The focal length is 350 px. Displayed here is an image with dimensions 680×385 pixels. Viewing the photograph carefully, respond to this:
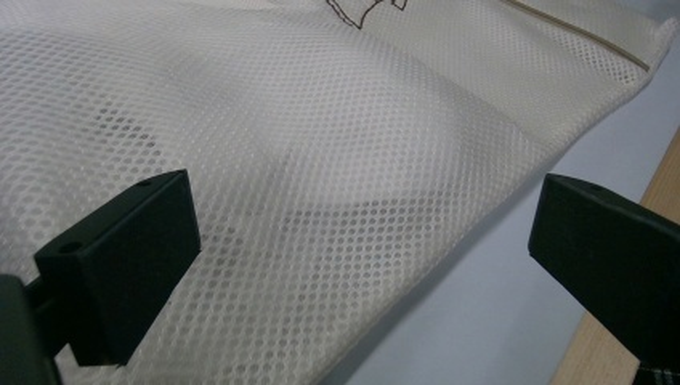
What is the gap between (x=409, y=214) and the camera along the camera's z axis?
0.536 ft

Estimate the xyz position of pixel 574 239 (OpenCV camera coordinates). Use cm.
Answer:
(5.5, 1.1, 8.0)

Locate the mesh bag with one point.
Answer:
(321, 121)

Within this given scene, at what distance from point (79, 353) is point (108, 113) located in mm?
136

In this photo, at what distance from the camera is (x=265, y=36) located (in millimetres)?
228

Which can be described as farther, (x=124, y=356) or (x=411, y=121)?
(x=411, y=121)

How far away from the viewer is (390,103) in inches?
7.84

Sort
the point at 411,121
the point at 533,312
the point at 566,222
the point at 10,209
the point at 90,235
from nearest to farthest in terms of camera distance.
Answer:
1. the point at 90,235
2. the point at 566,222
3. the point at 10,209
4. the point at 533,312
5. the point at 411,121

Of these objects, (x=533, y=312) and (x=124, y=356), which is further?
(x=533, y=312)

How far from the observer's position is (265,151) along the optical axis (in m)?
0.174

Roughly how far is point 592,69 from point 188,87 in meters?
0.281

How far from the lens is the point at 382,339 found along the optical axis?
0.469ft

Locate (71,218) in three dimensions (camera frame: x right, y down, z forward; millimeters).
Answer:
(-101, 10, 130)

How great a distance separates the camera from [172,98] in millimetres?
178

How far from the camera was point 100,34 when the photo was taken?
191 mm

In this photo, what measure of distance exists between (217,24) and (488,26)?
0.689ft

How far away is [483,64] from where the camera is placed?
256 millimetres

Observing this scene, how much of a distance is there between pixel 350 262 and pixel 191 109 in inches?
4.40
